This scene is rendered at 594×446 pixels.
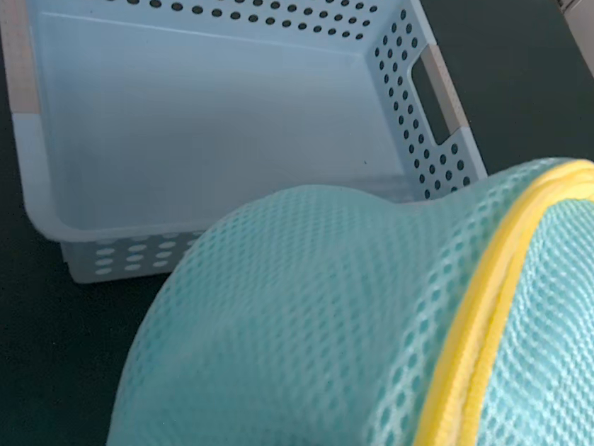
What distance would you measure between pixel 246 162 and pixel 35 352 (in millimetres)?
174

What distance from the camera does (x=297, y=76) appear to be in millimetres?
441

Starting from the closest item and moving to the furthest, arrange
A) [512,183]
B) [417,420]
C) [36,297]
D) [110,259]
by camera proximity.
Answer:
[417,420]
[512,183]
[110,259]
[36,297]

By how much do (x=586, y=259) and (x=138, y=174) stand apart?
308 millimetres

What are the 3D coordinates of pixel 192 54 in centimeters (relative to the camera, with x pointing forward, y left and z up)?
(41.3, 7.4, 12.3)

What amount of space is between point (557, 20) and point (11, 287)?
2.472ft

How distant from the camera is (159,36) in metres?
0.409

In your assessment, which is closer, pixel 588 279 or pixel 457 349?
pixel 457 349

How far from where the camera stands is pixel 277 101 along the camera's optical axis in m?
0.421

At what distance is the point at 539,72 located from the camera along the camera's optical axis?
0.611m

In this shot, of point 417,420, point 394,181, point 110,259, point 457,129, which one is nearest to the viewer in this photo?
point 417,420

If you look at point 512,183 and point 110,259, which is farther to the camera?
point 110,259

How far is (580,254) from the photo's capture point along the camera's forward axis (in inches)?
3.91

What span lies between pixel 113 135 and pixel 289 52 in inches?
6.68

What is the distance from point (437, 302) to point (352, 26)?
0.416m

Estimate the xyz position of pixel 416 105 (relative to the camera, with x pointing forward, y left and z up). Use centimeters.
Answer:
(41.8, -10.9, 9.8)

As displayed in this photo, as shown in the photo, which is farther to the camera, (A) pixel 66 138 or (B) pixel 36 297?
(A) pixel 66 138

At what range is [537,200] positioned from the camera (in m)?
0.089

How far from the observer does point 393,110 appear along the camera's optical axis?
44.6 cm

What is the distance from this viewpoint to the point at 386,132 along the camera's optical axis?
448 millimetres

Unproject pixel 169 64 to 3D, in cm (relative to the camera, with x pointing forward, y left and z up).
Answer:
(40.1, 8.9, 11.1)

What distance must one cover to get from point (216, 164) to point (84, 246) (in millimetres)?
132

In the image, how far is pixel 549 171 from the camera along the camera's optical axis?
3.73 inches
